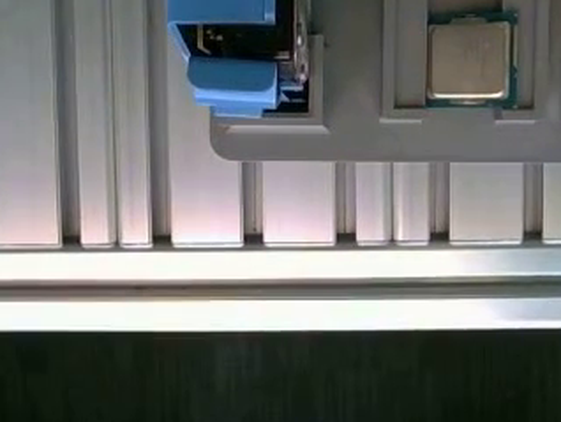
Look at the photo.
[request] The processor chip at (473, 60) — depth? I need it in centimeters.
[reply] 27.1
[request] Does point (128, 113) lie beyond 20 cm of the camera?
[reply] yes
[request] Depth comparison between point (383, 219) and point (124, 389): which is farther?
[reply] point (124, 389)
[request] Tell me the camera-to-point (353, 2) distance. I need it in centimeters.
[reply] 28.1
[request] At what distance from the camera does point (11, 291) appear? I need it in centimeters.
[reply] 31.3
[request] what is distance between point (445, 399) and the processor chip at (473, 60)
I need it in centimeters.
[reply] 97.2
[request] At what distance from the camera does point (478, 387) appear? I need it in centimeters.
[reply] 114.7
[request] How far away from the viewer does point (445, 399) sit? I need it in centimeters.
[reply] 115.1
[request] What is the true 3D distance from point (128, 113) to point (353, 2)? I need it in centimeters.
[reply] 10.7
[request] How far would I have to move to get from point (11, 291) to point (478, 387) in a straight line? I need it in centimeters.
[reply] 97.7
